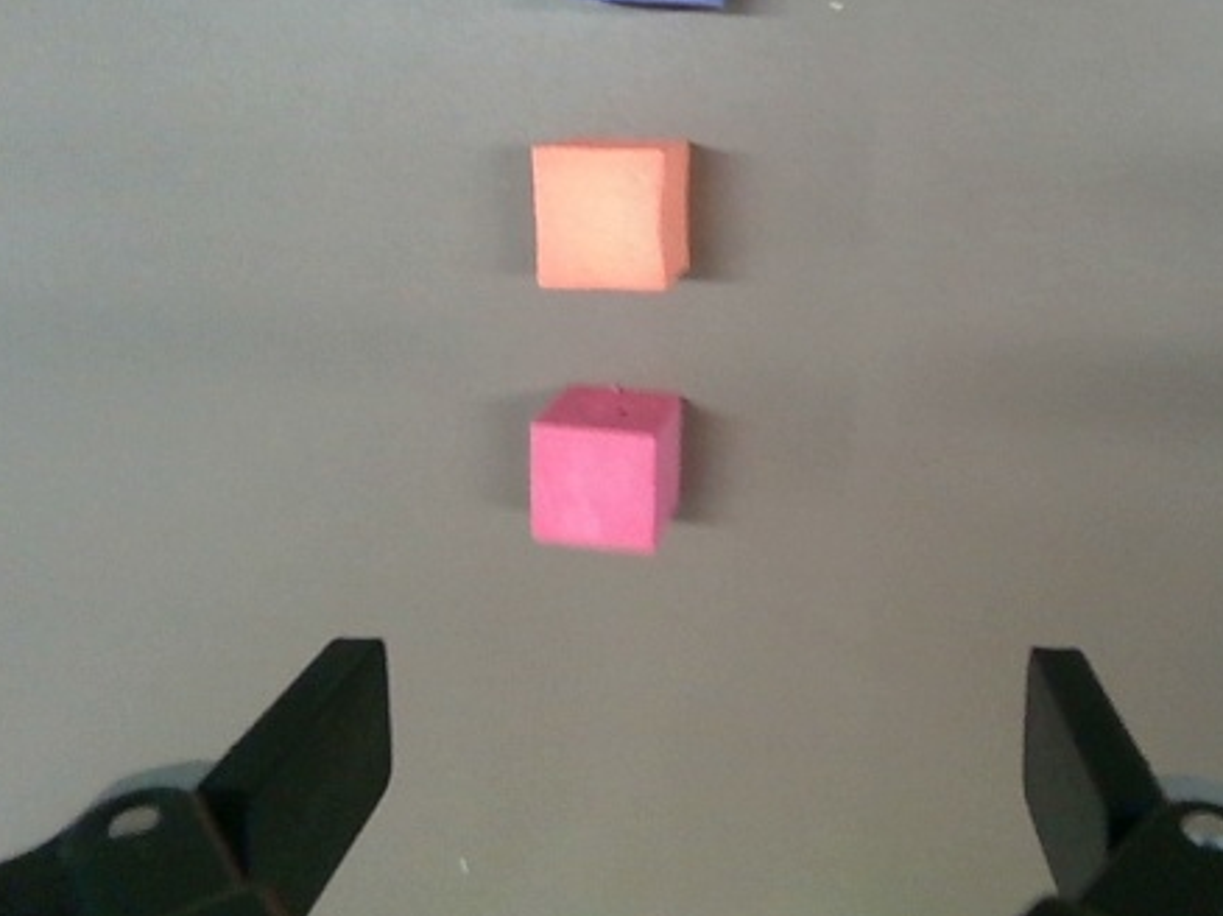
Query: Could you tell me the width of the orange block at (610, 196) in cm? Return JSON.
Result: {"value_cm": 6.7}
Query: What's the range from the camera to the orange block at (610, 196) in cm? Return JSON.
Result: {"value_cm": 47.1}
